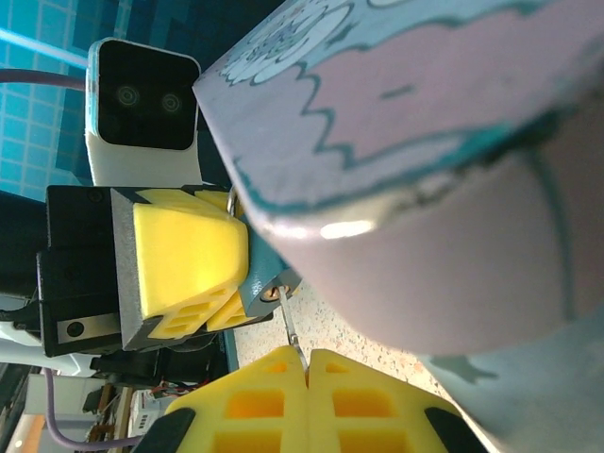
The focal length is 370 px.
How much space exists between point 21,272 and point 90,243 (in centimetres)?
7.7

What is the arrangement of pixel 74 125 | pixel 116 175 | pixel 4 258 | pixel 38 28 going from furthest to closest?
pixel 74 125 → pixel 38 28 → pixel 4 258 → pixel 116 175

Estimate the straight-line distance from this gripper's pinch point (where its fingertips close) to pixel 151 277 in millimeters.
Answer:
50

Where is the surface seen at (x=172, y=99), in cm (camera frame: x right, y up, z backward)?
(-5.9, 5.9, -16.6)

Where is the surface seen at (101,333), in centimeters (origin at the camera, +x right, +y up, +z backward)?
(-8.4, -4.3, -15.3)

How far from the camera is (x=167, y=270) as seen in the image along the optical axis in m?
0.104

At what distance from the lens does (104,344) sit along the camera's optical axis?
0.504ft

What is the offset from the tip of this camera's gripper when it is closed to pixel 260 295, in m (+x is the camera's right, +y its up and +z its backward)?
(-0.014, 0.015, -0.015)

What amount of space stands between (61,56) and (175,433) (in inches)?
27.19

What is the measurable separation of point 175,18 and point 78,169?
0.305 metres

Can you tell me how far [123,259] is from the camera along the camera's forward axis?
11.9cm

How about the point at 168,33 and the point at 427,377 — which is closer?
the point at 427,377

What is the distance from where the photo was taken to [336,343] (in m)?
0.248

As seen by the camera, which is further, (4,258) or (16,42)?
(16,42)

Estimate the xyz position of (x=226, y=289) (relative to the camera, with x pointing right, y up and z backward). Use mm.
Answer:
(-22, -17, -106)

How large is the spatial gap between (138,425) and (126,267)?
2.978 feet

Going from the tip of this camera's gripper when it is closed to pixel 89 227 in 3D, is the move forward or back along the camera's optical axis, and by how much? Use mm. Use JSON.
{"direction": "forward", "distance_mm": 56}

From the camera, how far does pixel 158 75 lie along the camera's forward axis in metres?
0.160

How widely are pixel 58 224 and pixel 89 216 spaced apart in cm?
1.1

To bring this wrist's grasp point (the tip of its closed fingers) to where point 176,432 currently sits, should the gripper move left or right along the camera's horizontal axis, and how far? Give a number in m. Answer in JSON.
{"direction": "left", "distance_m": 0.021}

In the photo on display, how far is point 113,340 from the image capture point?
0.510 feet

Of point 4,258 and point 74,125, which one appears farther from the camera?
point 74,125

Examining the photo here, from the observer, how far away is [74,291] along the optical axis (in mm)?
146

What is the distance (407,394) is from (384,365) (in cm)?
14.2

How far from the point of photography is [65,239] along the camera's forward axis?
0.144 metres

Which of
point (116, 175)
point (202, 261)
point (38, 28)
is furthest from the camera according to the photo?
point (38, 28)

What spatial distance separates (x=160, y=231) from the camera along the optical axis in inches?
4.12
